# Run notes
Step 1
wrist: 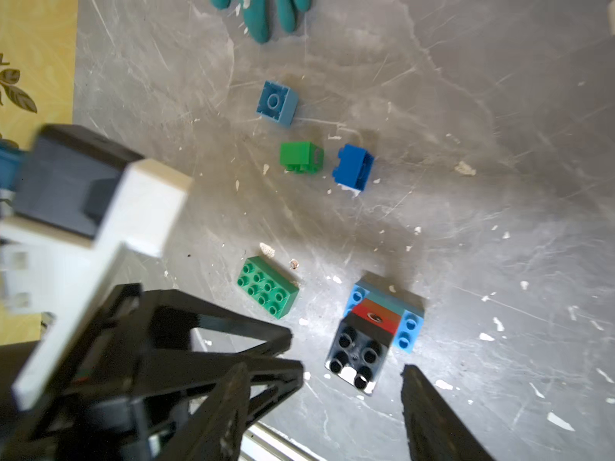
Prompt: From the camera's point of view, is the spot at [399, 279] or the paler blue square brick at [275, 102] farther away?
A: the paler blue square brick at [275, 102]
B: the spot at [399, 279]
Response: A: the paler blue square brick at [275, 102]

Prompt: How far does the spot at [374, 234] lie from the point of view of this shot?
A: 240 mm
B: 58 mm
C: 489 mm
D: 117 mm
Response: A: 240 mm

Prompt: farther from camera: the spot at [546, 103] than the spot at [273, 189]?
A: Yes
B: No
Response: B: No

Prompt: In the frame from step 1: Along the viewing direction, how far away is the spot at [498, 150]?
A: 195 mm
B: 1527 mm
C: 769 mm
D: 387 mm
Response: A: 195 mm

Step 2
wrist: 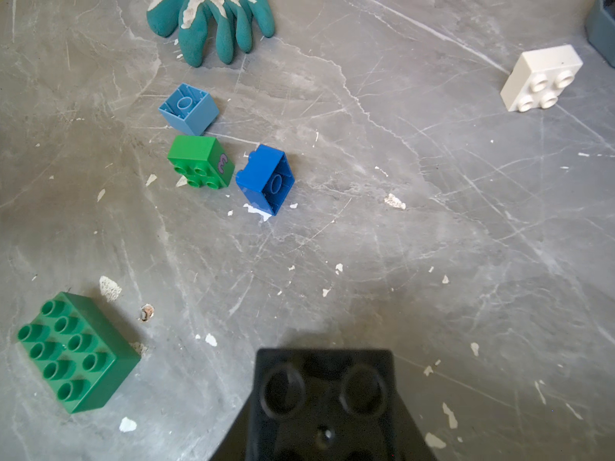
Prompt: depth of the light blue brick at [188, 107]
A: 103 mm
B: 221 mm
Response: B: 221 mm

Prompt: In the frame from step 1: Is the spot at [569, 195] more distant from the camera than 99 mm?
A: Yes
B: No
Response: A: Yes

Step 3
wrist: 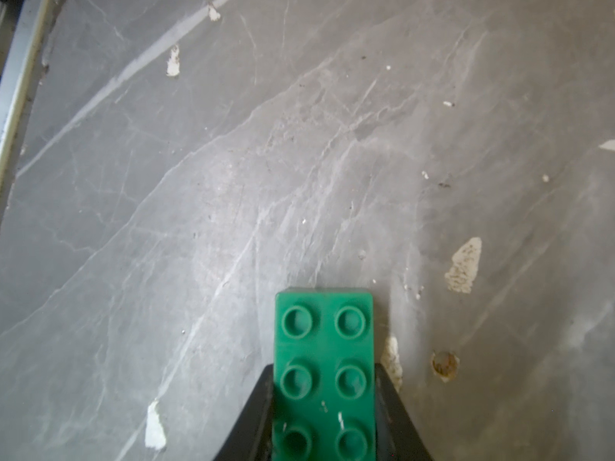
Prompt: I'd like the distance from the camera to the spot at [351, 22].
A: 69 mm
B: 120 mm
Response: B: 120 mm

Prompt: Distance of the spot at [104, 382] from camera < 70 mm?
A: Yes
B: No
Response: B: No

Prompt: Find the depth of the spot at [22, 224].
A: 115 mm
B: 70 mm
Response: A: 115 mm

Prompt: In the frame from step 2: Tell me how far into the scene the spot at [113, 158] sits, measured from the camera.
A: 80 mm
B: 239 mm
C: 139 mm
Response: B: 239 mm

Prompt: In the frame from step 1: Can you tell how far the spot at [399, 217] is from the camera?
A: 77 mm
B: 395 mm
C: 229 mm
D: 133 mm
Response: C: 229 mm

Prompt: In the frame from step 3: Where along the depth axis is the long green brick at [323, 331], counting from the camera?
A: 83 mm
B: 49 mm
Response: A: 83 mm

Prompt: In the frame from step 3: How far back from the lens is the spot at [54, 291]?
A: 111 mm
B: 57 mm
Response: A: 111 mm

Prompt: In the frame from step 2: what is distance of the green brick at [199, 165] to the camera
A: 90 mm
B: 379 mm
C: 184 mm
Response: C: 184 mm

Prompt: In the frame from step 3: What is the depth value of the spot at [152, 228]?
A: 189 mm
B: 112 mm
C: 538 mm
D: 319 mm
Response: B: 112 mm

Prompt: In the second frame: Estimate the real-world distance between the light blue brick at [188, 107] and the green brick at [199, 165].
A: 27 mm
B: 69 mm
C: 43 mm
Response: B: 69 mm

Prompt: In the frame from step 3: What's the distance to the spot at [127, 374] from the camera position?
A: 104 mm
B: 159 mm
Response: A: 104 mm

